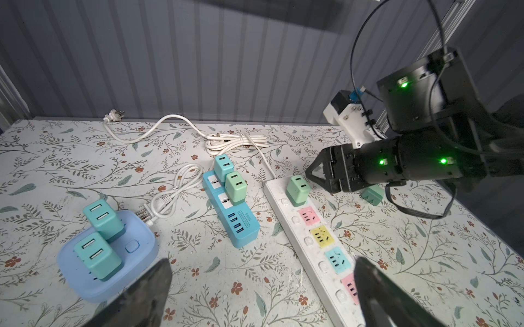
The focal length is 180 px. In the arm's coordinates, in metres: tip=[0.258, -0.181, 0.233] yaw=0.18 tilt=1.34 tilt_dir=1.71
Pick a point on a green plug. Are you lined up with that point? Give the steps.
Green plug: pixel (299, 188)
Spot straight below the gripper: below the image
Gap right in the image ≈ 0.099 m
Gap up in the image ≈ 0.193 m
Image right, in the arm's axes = (cos(yaw), sin(yaw)) = (cos(0.18), sin(0.18)) = (0.984, 0.179)
Image up, in the arm's axes = (-sin(yaw), cos(yaw)) = (-0.179, 0.984)
Move = gap right · image right + gap up · image up = 0.099 · (0.984, 0.179) + 0.193 · (-0.179, 0.984) = (0.063, 0.208) m
Goal = tip + move = (0.258, -0.181) + (0.063, 0.208) = (0.321, 0.027) m
Length of the move = √(0.063² + 0.208²) = 0.217 m
Lined up (within 0.02 m)? 0.217 ≥ 0.02, so no
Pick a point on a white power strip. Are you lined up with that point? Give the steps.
White power strip: pixel (324, 262)
Spot straight below the gripper: below the image
Gap right in the image ≈ 0.142 m
Gap up in the image ≈ 0.091 m
Image right, in the arm's axes = (cos(yaw), sin(yaw)) = (cos(0.18), sin(0.18)) = (0.984, 0.179)
Image up, in the arm's axes = (-sin(yaw), cos(yaw)) = (-0.179, 0.984)
Move = gap right · image right + gap up · image up = 0.142 · (0.984, 0.179) + 0.091 · (-0.179, 0.984) = (0.123, 0.115) m
Goal = tip + move = (0.258, -0.181) + (0.123, 0.115) = (0.381, -0.066) m
Length of the move = √(0.123² + 0.115²) = 0.168 m
Lined up (within 0.02 m)? 0.168 ≥ 0.02, so no
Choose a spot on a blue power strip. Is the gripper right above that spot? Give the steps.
Blue power strip: pixel (241, 224)
Spot straight below the gripper: below the image
Gap right in the image ≈ 0.000 m
Gap up in the image ≈ 0.143 m
Image right, in the arm's axes = (cos(yaw), sin(yaw)) = (cos(0.18), sin(0.18)) = (0.984, 0.179)
Image up, in the arm's axes = (-sin(yaw), cos(yaw)) = (-0.179, 0.984)
Move = gap right · image right + gap up · image up = 0.000 · (0.984, 0.179) + 0.143 · (-0.179, 0.984) = (-0.026, 0.141) m
Goal = tip + move = (0.258, -0.181) + (-0.026, 0.141) = (0.232, -0.040) m
Length of the move = √((-0.026)² + 0.141²) = 0.143 m
Lined up (within 0.02 m)? 0.143 ≥ 0.02, so no
